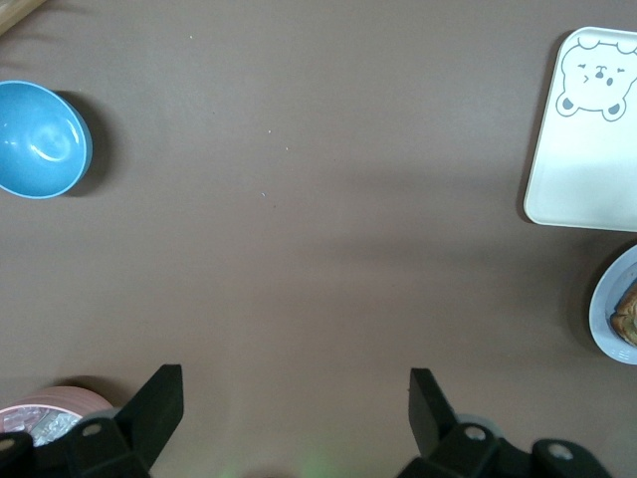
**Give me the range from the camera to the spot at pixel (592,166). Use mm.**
562 millimetres

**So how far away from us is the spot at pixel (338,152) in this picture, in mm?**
533 millimetres

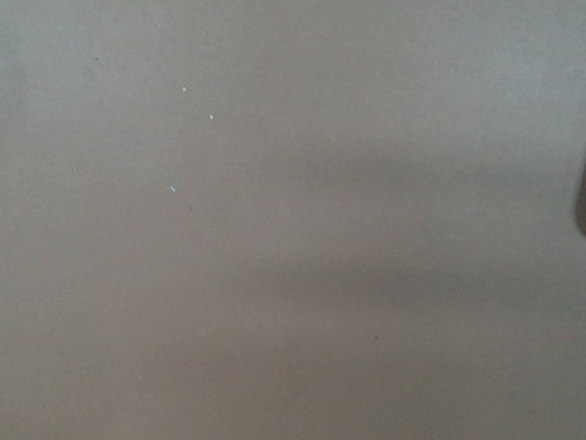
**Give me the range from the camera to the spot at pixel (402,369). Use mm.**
601 millimetres

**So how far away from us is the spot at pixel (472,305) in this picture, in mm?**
597 millimetres

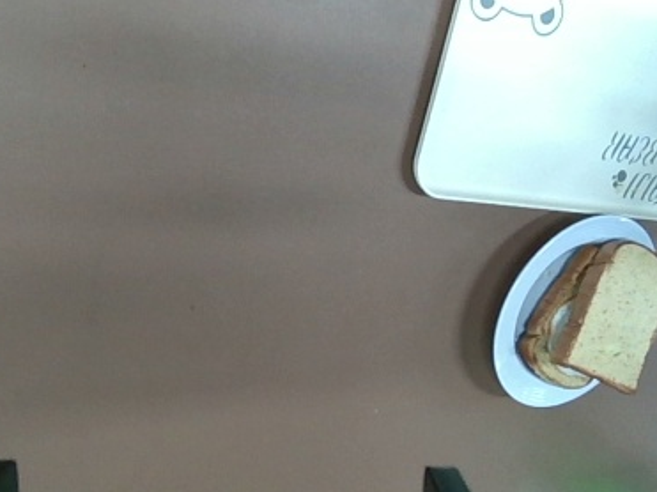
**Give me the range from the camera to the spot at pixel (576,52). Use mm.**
649 millimetres

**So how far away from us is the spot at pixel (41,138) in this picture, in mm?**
454 millimetres

